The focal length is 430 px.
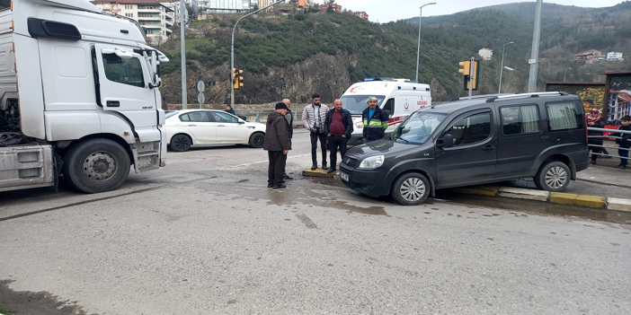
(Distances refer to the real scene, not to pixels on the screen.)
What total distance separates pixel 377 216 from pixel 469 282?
2375 millimetres

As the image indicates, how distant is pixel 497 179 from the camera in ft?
24.4

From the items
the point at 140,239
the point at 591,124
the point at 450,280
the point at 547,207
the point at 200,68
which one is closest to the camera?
the point at 450,280

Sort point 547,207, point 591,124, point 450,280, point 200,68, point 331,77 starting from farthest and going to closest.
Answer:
point 331,77
point 200,68
point 591,124
point 547,207
point 450,280

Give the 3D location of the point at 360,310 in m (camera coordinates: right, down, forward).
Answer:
(0.36, 1.22, 3.40)

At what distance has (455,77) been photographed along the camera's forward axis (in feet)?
261

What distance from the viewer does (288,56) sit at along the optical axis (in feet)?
195

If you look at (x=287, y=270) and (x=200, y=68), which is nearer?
(x=287, y=270)

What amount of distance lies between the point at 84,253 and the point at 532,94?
7.40 meters

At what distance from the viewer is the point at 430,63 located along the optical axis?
7819 cm

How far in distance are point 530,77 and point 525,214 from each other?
615 centimetres

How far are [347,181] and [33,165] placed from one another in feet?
16.4

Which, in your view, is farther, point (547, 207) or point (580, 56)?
point (580, 56)

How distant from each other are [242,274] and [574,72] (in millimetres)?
79213

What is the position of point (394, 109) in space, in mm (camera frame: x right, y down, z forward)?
(2496, -1512, 13516)

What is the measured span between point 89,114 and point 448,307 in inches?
253

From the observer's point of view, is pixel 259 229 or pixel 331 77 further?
pixel 331 77

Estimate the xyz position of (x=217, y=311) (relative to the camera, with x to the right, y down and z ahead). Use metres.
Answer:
(-0.78, 1.22, 3.37)

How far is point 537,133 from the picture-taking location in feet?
24.5

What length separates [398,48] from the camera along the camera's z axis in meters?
79.9

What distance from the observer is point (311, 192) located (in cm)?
788

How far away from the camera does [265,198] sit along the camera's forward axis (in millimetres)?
7273

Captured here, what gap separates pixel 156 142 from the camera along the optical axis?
8.21m
